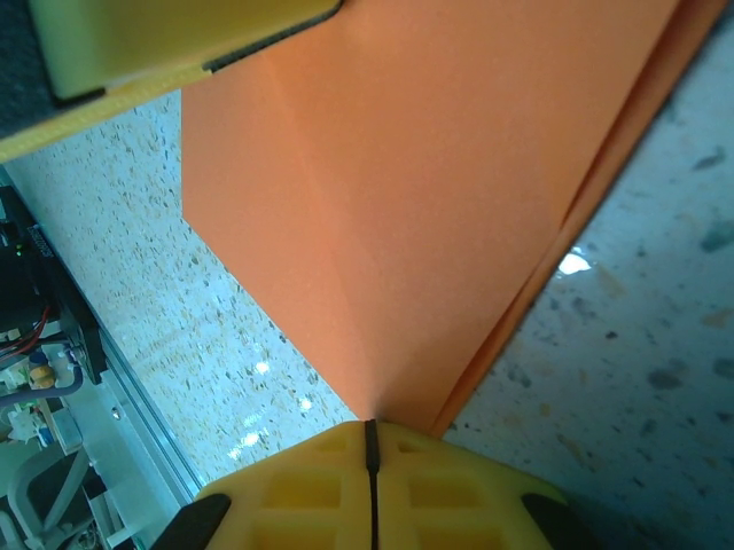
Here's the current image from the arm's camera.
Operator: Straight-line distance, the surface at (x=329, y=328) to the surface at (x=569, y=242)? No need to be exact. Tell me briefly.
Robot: The surface at (x=329, y=328) and the surface at (x=569, y=242) sit about 5 cm from each other.
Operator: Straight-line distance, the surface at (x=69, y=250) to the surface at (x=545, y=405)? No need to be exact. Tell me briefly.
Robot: The surface at (x=69, y=250) and the surface at (x=545, y=405) sit about 32 cm from each other.
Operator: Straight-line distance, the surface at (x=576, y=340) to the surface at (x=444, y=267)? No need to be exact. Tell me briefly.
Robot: The surface at (x=576, y=340) and the surface at (x=444, y=267) sit about 2 cm from each other.
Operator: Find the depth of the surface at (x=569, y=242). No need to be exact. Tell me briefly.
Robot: Along the camera's viewing axis, the surface at (x=569, y=242) is 5 cm out.
